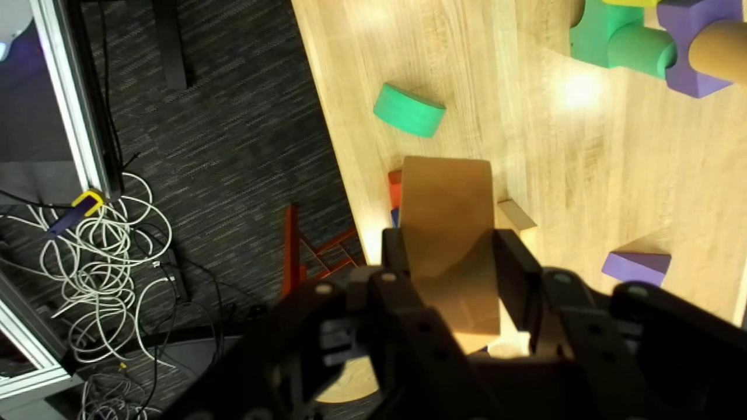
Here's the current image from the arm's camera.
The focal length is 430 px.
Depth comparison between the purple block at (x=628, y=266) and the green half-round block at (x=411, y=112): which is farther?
purple block
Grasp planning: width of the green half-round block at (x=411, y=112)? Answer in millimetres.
40
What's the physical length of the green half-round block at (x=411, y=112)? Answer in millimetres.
76
